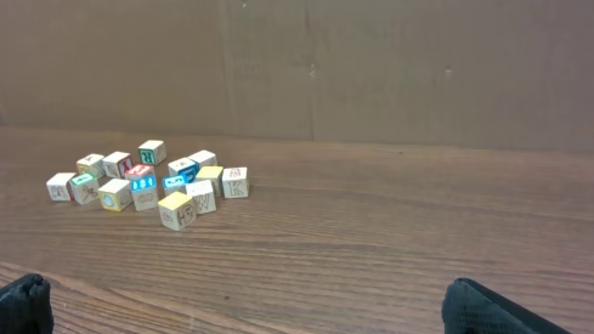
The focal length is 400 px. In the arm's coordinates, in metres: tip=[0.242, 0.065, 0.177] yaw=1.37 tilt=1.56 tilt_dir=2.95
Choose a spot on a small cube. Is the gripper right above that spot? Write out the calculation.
Small cube: pixel (177, 207)
Going straight down, the gripper lands: below the image
Error right in the image ≈ -0.109 m
Error up in the image ≈ 0.306 m
Image right, in the arm's axes = (cos(yaw), sin(yaw)) = (cos(1.37), sin(1.37)) = (0.199, 0.980)
Image up, in the arm's axes = (-sin(yaw), cos(yaw)) = (-0.980, 0.199)
Move = error right × image right + error up × image up = -0.109 × (0.199, 0.980) + 0.306 × (-0.980, 0.199) = (-0.322, -0.046) m
Goal = tip + move = (0.242, 0.065) + (-0.322, -0.046) = (-0.080, 0.019) m
Distance to move = √((-0.322)² + (-0.046)²) = 0.325 m
Lined up (within 0.02 m)? 0.325 ≥ 0.02, so no
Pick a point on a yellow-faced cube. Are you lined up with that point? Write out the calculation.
Yellow-faced cube: pixel (116, 197)
Going straight down, the gripper lands: below the image
Error right in the image ≈ -0.201 m
Error up in the image ≈ 0.355 m
Image right, in the arm's axes = (cos(yaw), sin(yaw)) = (cos(1.37), sin(1.37)) = (0.199, 0.980)
Image up, in the arm's axes = (-sin(yaw), cos(yaw)) = (-0.980, 0.199)
Move = error right × image right + error up × image up = -0.201 × (0.199, 0.980) + 0.355 × (-0.980, 0.199) = (-0.388, -0.126) m
Goal = tip + move = (0.242, 0.065) + (-0.388, -0.126) = (-0.146, -0.061) m
Distance to move = √((-0.388)² + (-0.126)²) = 0.408 m
Lined up (within 0.02 m)? 0.408 ≥ 0.02, so no
